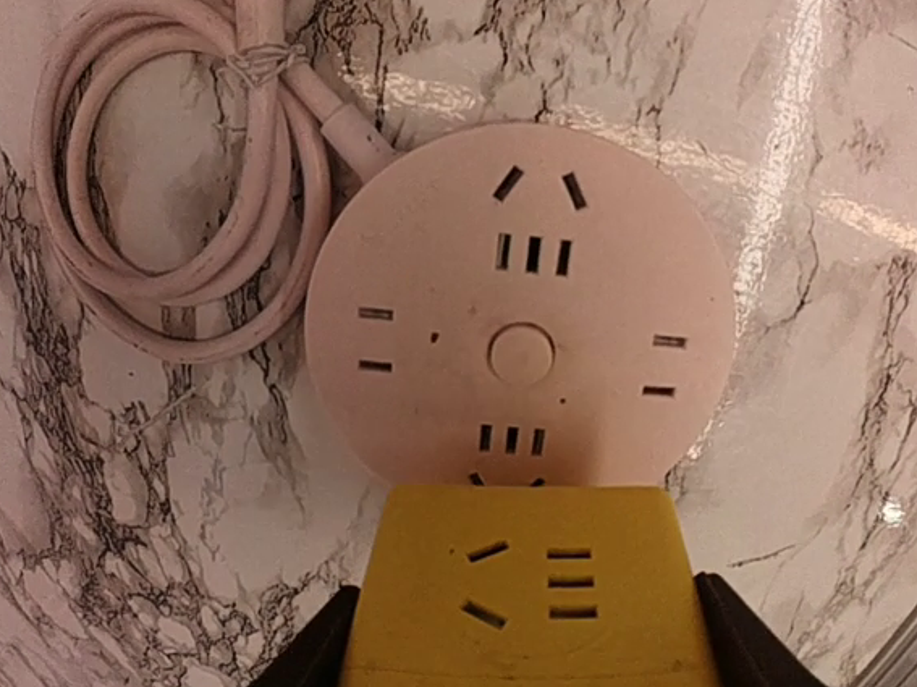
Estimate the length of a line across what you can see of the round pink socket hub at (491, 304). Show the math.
True size ~ 9.6 cm
Opposite edges: (308, 304), (731, 304)
Apparent size = 731 - 308 = 423 px
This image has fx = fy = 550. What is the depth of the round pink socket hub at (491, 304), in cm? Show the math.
Distance = focal length * true size / apparent size = 550 * 9.6 / 423 = 12.5 cm
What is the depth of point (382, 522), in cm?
9.6
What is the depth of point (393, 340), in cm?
11.9
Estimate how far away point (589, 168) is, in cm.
10.8
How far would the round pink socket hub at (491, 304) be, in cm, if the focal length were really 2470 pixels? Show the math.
Distance = focal length * true size / apparent size = 2470 * 9.6 / 423 = 56.1 cm
